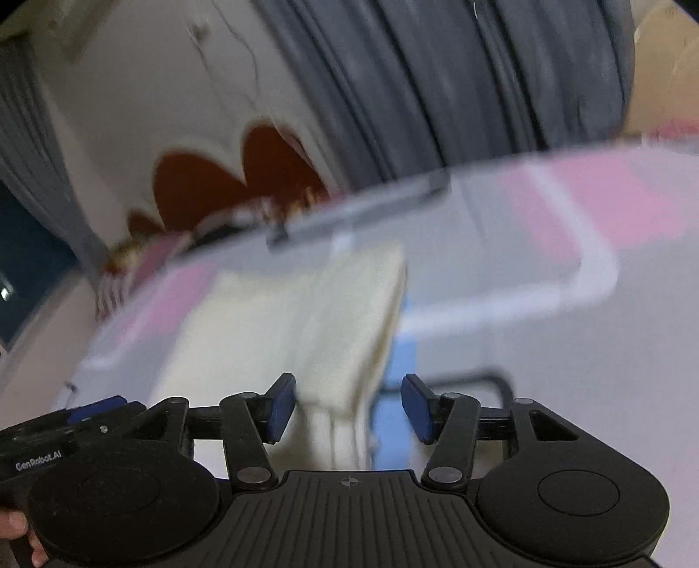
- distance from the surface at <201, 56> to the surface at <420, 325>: 58.0 inches.
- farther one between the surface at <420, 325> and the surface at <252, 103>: The surface at <252, 103>.
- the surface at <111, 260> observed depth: 50.5 inches.
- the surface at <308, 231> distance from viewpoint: 14.0 inches.
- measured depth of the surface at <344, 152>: 44.6 inches.
